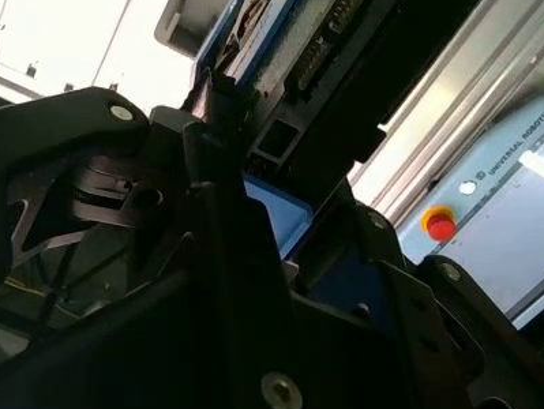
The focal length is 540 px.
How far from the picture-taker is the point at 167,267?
0.316ft

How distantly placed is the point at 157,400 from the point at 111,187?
5.0 centimetres

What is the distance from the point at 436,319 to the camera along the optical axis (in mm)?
98

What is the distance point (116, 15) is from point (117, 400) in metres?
0.494

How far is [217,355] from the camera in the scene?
0.230 feet

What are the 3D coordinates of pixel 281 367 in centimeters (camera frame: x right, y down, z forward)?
(0.1, 2.1, 7.1)

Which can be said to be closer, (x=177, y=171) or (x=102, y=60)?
(x=177, y=171)

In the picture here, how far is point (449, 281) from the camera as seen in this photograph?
0.121m

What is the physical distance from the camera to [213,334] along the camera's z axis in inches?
2.87

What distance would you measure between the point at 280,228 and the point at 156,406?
6.1 cm

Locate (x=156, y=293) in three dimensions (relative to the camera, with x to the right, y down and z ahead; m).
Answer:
(-0.017, 0.013, 0.079)

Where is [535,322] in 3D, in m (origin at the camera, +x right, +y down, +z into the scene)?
(0.927, 0.414, 2.011)

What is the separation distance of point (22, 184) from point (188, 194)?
2.9 cm

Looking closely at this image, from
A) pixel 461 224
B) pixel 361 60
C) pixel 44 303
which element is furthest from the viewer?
pixel 44 303

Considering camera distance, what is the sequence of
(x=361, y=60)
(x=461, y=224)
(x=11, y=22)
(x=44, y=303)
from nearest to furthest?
(x=361, y=60), (x=11, y=22), (x=461, y=224), (x=44, y=303)

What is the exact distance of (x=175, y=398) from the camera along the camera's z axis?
0.067 m

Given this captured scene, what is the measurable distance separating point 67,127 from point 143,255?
2.9cm

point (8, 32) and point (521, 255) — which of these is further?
point (521, 255)

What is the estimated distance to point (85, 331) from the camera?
6.8cm

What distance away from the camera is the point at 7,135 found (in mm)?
85

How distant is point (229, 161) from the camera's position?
0.360ft

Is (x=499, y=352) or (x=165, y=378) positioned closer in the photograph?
(x=165, y=378)

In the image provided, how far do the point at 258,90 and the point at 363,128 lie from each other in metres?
0.030
